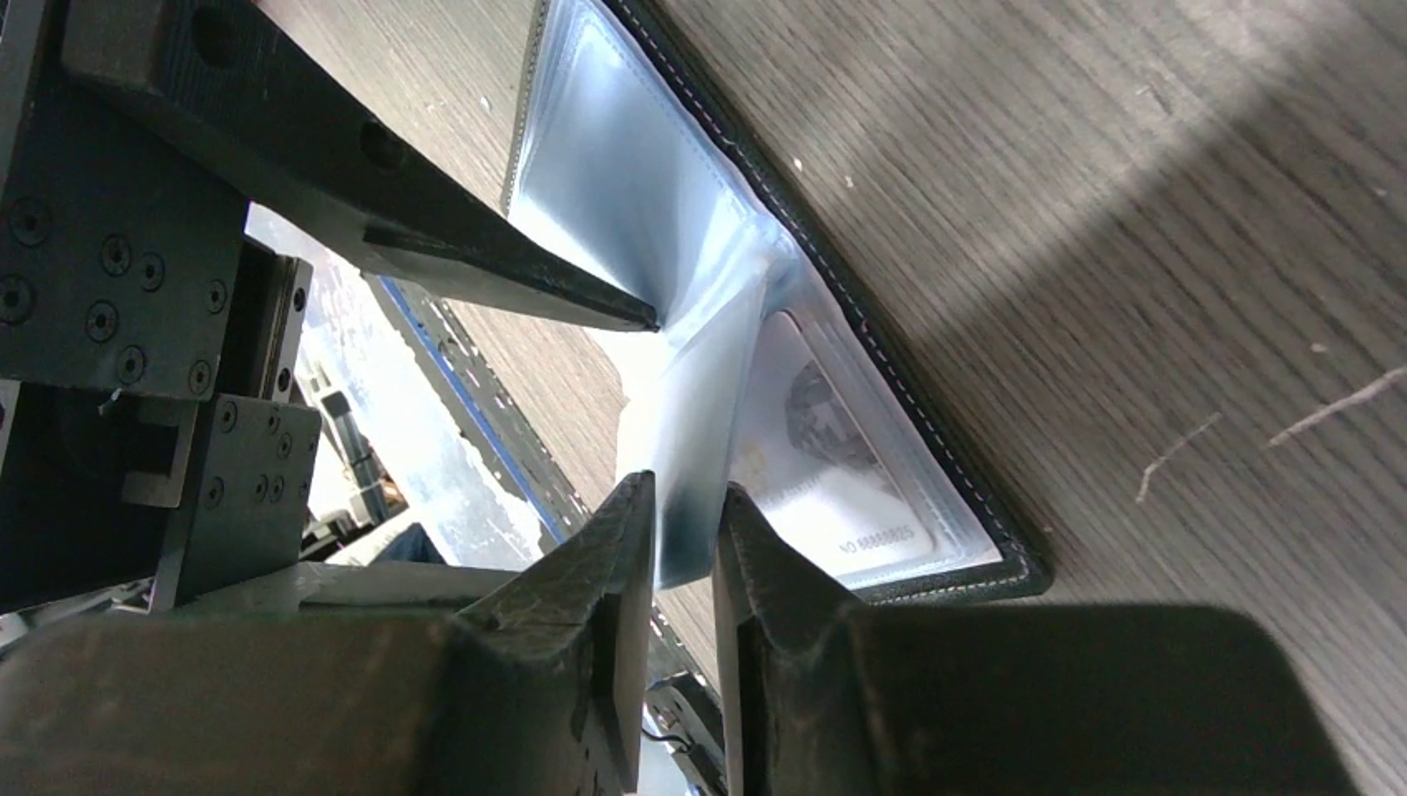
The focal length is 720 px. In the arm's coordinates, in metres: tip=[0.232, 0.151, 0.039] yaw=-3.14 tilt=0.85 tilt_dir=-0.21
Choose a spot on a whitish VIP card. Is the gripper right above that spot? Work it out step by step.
Whitish VIP card: pixel (808, 468)
Going straight down, the gripper lands at: (686, 489)
Offset right in the image ≈ 0.012 m
Offset up in the image ≈ -0.002 m
Image right, in the arm's axes = (cos(yaw), sin(yaw)) = (cos(-3.14), sin(-3.14)) = (-1.000, -0.002)
Image up, in the arm's axes = (-sin(yaw), cos(yaw)) = (0.002, -1.000)
Move = offset right × image right + offset up × image up = 0.012 × (-1.000, -0.002) + (-0.002) × (0.002, -1.000) = (-0.012, 0.002) m
Target = tip + move = (0.232, 0.151) + (-0.012, 0.002) = (0.220, 0.153) m
Distance to move = √((-0.012)² + 0.002²) = 0.012 m
Lined up (within 0.02 m)? 0.012 < 0.02, so yes
